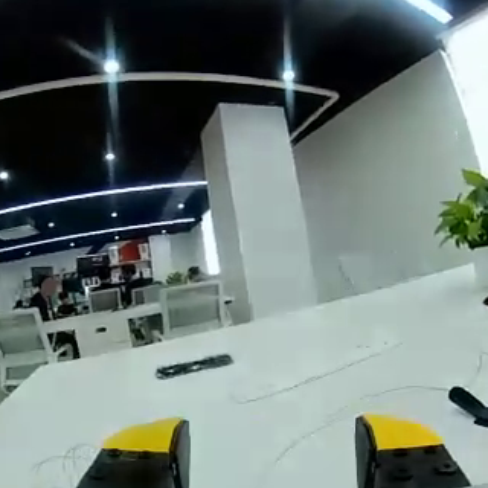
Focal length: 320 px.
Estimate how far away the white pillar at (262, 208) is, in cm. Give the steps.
Actual span: about 82.7 cm
Opposite edges: (213, 216), (301, 202)
Apparent span = sqrt((301 - 213)^2 + (216 - 202)^2) = 89 px
Distance from the camera = focal length * actual span / apparent span = 320 * 82.7 / 89 = 297.3 cm
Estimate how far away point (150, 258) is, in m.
4.824
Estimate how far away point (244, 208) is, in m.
2.732
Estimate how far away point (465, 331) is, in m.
0.490
